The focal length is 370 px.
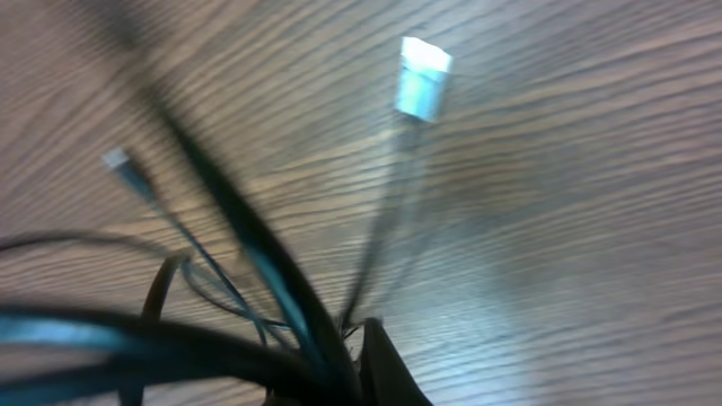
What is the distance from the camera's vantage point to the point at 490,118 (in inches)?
9.01

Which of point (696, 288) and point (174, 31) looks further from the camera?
point (174, 31)

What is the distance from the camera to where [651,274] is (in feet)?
0.75

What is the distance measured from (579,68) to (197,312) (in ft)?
1.13

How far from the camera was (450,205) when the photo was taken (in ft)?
0.82

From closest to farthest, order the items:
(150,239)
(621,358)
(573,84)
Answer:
(573,84) < (621,358) < (150,239)

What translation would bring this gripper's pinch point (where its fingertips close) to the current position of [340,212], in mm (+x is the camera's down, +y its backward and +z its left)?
(-27, -175, 13)

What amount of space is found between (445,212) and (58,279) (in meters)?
0.38

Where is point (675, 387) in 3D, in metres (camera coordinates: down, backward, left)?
(0.124, -0.243, -0.212)

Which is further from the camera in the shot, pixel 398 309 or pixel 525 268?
pixel 398 309

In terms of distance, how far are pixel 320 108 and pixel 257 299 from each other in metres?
0.17

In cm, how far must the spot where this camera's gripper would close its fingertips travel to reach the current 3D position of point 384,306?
19.2

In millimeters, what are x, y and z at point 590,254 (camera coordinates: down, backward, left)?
(34, -234, -150)

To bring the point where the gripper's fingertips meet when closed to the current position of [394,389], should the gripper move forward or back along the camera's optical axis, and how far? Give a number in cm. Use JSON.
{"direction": "back", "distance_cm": 3.6}

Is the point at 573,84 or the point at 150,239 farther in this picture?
the point at 150,239

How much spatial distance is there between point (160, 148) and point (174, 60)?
7.0cm

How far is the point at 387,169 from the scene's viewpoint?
25.3 centimetres

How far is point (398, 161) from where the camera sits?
0.25 meters

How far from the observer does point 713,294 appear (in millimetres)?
223

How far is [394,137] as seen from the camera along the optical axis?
9.70 inches

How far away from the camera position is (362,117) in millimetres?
248

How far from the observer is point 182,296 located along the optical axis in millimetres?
325

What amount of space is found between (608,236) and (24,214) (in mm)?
495

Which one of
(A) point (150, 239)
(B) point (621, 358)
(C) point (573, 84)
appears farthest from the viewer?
(A) point (150, 239)

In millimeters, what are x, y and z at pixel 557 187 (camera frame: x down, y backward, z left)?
(-8, -229, -126)

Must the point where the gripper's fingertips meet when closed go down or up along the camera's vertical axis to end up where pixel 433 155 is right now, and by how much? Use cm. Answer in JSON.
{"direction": "up", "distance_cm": 6.5}

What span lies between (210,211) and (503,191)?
8.78 inches
